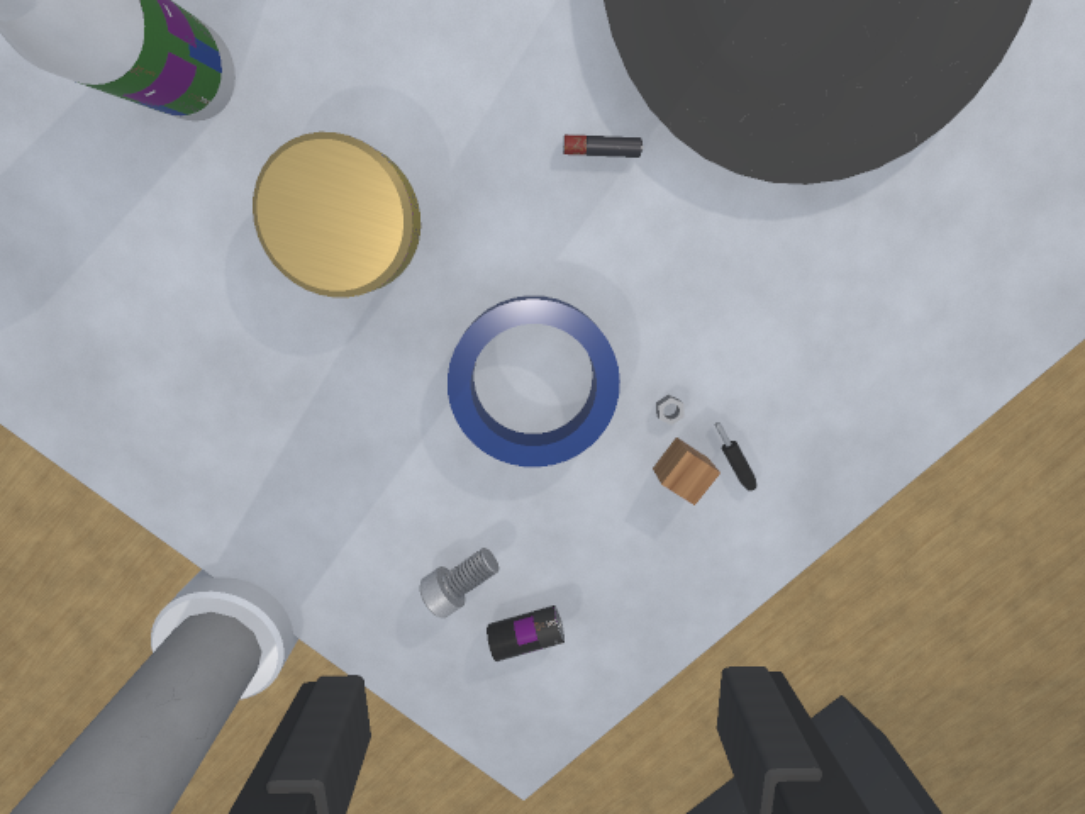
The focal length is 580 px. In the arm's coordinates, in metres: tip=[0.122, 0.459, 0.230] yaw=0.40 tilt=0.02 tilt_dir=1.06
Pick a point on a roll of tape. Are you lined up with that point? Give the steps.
Roll of tape: pixel (539, 443)
Going straight down, the gripper lands at: (529, 354)
Offset right in the image ≈ 0.006 m
Offset up in the image ≈ -0.053 m
Image right, in the arm's axes = (cos(yaw), sin(yaw)) = (cos(0.40), sin(0.40)) = (0.921, 0.389)
Image up, in the arm's axes = (-sin(yaw), cos(yaw)) = (-0.389, 0.921)
Move = offset right × image right + offset up × image up = 0.006 × (0.921, 0.389) + (-0.053) × (-0.389, 0.921) = (0.026, -0.046) m
Goal = tip + move = (0.122, 0.459) + (0.026, -0.046) = (0.148, 0.413) m
Distance to move = √(0.026² + (-0.046)²) = 0.053 m
Lined up (within 0.02 m)? 0.053 ≥ 0.02, so no
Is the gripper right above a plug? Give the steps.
Plug: pixel (738, 460)
Going straight down, the gripper lands at: (529, 354)
Offset right in the image ≈ 0.136 m
Offset up in the image ≈ -0.072 m
Image right, in the arm's axes = (cos(yaw), sin(yaw)) = (cos(0.40), sin(0.40)) = (0.921, 0.389)
Image up, in the arm's axes = (-sin(yaw), cos(yaw)) = (-0.389, 0.921)
Move = offset right × image right + offset up × image up = 0.136 × (0.921, 0.389) + (-0.072) × (-0.389, 0.921) = (0.153, -0.013) m
Goal = tip + move = (0.122, 0.459) + (0.153, -0.013) = (0.275, 0.446) m
Distance to move = √(0.153² + (-0.013)²) = 0.154 m
Lined up (within 0.02 m)? 0.154 ≥ 0.02, so no
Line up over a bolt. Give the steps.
Bolt: pixel (456, 582)
Going straight down, the gripper lands at: (529, 354)
Offset right in the image ≈ -0.052 m
Offset up in the image ≈ -0.149 m
Image right, in the arm's axes = (cos(yaw), sin(yaw)) = (cos(0.40), sin(0.40)) = (0.921, 0.389)
Image up, in the arm's axes = (-sin(yaw), cos(yaw)) = (-0.389, 0.921)
Move = offset right × image right + offset up × image up = -0.052 × (0.921, 0.389) + (-0.149) × (-0.389, 0.921) = (0.010, -0.157) m
Goal = tip + move = (0.122, 0.459) + (0.010, -0.157) = (0.132, 0.302) m
Distance to move = √(0.010² + (-0.157)²) = 0.157 m
Lined up already (within 0.02 m)? 0.157 ≥ 0.02, so no
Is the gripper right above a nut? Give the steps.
Nut: pixel (673, 416)
Going straight down, the gripper lands at: (529, 354)
Offset right in the image ≈ 0.093 m
Offset up in the image ≈ -0.042 m
Image right, in the arm's axes = (cos(yaw), sin(yaw)) = (cos(0.40), sin(0.40)) = (0.921, 0.389)
Image up, in the arm's axes = (-sin(yaw), cos(yaw)) = (-0.389, 0.921)
Move = offset right × image right + offset up × image up = 0.093 × (0.921, 0.389) + (-0.042) × (-0.389, 0.921) = (0.102, -0.003) m
Goal = tip + move = (0.122, 0.459) + (0.102, -0.003) = (0.224, 0.456) m
Distance to move = √(0.102² + (-0.003)²) = 0.102 m
Lined up (within 0.02 m)? 0.102 ≥ 0.02, so no
